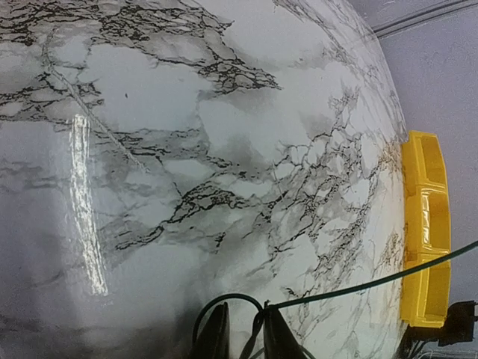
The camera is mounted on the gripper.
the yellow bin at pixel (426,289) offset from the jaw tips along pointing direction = 5.9 inches
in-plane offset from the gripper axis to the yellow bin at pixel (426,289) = 11.5 inches to the right and 7.7 inches down
